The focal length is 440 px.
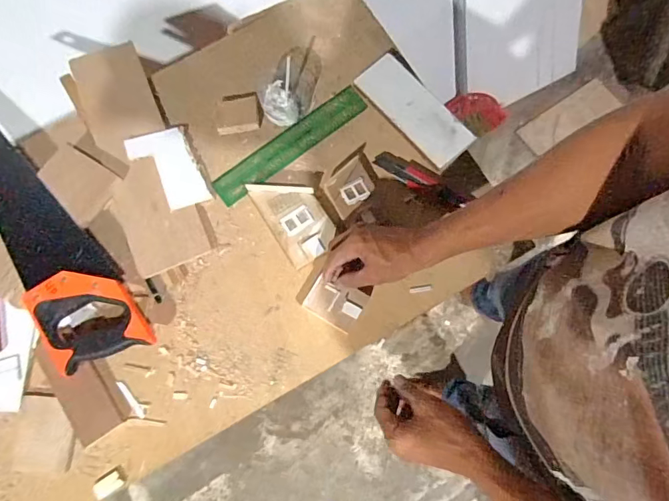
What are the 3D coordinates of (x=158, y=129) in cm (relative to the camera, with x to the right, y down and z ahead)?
(-26.8, -18.5, 66.4)

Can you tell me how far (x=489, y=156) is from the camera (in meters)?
1.516

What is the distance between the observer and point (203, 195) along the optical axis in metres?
0.635

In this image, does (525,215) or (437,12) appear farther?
(437,12)

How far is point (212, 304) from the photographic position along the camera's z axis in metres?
0.601

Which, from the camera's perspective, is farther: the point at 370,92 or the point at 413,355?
the point at 413,355

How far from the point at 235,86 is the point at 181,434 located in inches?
20.20

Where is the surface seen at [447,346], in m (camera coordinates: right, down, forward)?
(0.351, 0.297, 1.350)

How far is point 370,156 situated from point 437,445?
0.399 meters

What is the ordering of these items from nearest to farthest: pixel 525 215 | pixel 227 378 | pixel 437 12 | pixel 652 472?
1. pixel 652 472
2. pixel 525 215
3. pixel 227 378
4. pixel 437 12

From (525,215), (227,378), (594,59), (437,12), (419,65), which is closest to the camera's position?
(525,215)

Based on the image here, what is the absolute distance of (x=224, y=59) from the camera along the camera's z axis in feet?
2.308

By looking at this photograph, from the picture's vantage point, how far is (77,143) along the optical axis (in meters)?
0.665

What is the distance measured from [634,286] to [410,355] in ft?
3.648

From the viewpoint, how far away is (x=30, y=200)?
0.604m

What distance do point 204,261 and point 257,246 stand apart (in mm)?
78

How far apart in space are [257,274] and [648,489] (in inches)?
18.79

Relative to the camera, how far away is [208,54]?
2.326 ft

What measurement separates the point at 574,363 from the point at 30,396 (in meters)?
0.634

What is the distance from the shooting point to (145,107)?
2.200 feet

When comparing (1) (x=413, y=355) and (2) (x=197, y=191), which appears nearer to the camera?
(2) (x=197, y=191)

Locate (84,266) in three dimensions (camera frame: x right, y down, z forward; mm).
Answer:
(-340, 22, 595)

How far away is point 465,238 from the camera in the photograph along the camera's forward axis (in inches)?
18.30
